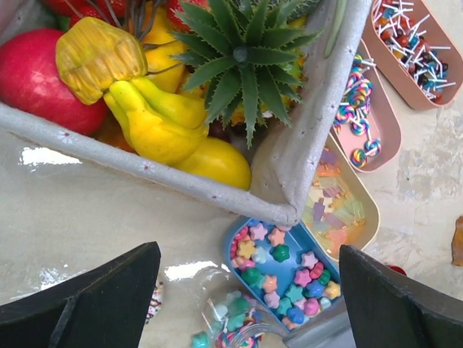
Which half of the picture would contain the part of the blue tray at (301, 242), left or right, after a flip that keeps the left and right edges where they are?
right

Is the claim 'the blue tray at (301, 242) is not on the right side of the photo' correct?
no

